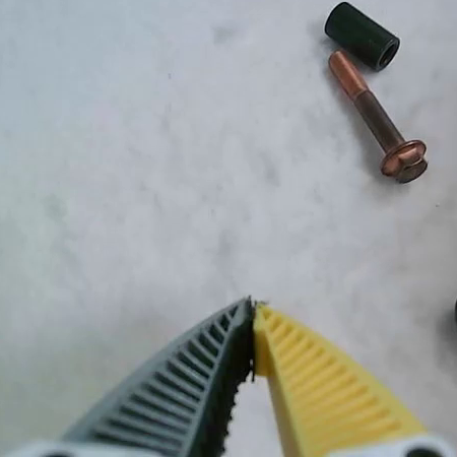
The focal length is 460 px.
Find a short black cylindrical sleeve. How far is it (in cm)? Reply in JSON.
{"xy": [362, 36], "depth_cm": 23.6}
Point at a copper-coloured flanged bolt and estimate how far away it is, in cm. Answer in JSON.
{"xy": [377, 117], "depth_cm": 21.6}
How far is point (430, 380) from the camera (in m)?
0.181
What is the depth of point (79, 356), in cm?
18.9
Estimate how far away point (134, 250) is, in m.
0.208
